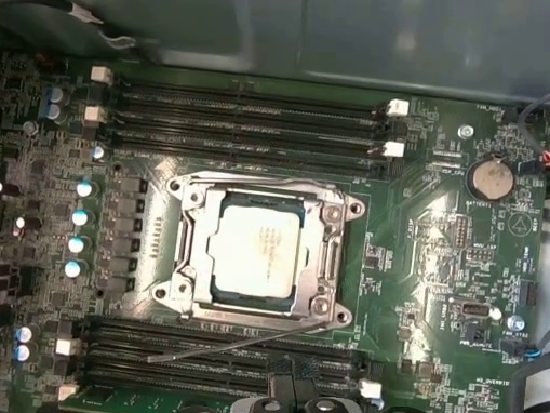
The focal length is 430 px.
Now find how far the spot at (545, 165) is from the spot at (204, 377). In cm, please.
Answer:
19.9
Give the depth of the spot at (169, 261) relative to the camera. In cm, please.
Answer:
22.3
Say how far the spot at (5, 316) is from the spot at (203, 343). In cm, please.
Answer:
10.5
